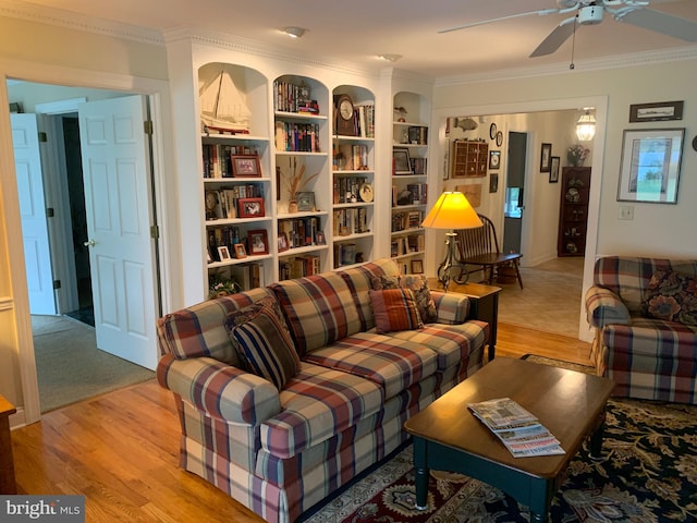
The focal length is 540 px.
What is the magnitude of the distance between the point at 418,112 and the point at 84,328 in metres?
3.86

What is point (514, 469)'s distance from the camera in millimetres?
1937

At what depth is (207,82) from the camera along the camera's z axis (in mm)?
3867

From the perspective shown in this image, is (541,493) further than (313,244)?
No

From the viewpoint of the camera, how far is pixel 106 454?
284cm

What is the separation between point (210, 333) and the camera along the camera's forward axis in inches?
101

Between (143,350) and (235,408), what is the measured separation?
216cm

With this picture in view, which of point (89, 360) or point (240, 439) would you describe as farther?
point (89, 360)

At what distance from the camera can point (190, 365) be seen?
2.43 meters

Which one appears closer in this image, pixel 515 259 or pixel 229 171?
pixel 229 171

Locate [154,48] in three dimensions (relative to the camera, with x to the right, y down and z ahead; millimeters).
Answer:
(-1284, -1406, 3541)

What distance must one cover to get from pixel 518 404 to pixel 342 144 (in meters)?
3.16

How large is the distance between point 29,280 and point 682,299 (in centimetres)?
588

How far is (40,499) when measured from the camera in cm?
243

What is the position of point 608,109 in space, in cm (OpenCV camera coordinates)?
(211, -124, 436)

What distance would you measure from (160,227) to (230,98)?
1.07 metres

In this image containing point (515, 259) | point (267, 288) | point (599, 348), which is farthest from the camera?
point (515, 259)

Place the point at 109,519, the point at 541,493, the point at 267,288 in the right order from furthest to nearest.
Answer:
1. the point at 267,288
2. the point at 109,519
3. the point at 541,493

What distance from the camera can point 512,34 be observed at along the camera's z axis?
347 centimetres

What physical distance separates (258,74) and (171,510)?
2.93 meters

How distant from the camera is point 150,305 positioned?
3.87 metres

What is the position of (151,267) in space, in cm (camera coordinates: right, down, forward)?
(-139, 4, 379)

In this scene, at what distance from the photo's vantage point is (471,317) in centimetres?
376
